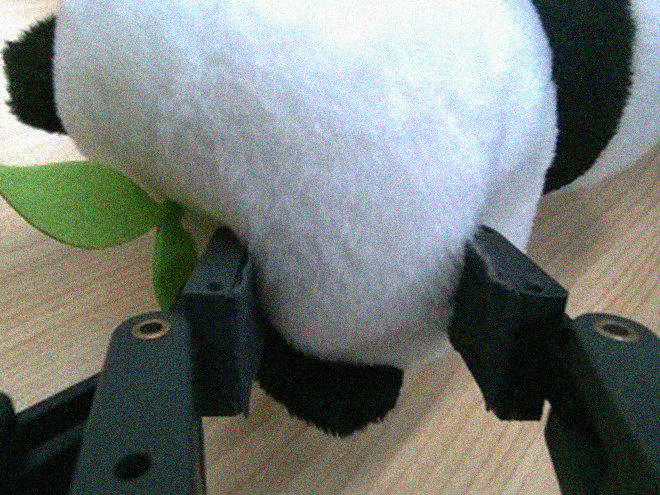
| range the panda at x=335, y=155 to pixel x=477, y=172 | 3 cm |
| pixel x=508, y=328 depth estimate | 7 cm |
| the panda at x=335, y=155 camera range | 8 cm |
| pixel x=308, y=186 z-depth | 8 cm |
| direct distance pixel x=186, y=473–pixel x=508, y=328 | 5 cm |
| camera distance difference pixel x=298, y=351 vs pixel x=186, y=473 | 5 cm |
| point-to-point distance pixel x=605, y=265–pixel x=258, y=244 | 20 cm |
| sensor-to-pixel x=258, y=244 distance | 8 cm |
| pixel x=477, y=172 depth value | 8 cm |
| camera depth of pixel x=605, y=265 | 22 cm |
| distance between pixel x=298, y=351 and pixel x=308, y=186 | 4 cm |
